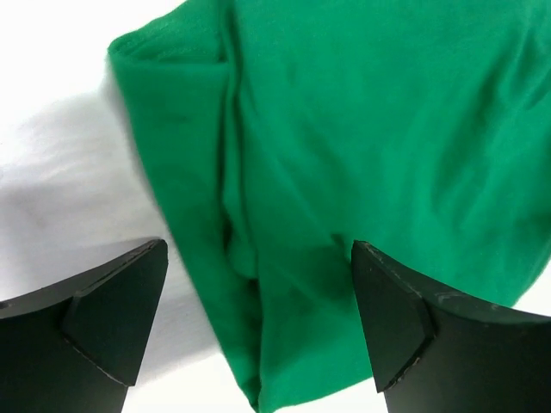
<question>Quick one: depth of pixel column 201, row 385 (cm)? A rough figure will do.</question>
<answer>Approx. 19 cm</answer>
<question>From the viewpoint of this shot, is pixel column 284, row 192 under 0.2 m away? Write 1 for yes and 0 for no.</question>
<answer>1</answer>
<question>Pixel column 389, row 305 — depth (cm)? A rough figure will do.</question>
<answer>Approx. 10 cm</answer>
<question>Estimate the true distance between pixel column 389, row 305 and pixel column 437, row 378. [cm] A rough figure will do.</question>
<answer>Approx. 3 cm</answer>
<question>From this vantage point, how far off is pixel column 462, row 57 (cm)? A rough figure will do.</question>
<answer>Approx. 16 cm</answer>
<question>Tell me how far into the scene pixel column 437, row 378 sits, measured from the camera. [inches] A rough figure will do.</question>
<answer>Approx. 3 in</answer>
